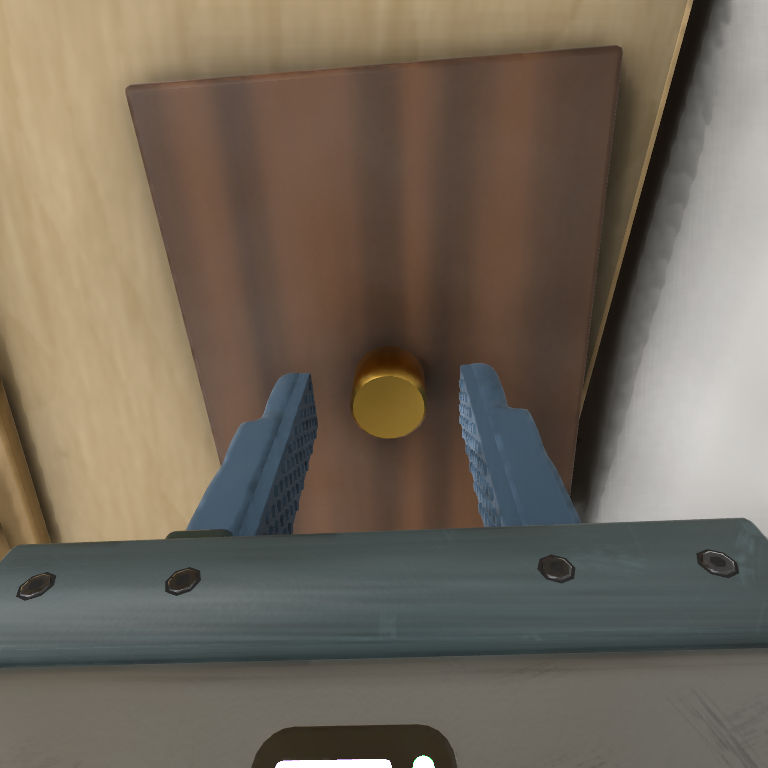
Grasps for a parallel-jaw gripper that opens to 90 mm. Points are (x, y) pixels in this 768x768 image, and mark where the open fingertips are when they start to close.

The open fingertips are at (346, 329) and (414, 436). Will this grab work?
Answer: Yes

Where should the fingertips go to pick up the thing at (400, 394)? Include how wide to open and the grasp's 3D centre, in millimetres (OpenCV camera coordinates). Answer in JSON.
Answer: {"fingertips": [[320, 379], [457, 383]], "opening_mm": 46, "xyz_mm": [2, -1, 172]}

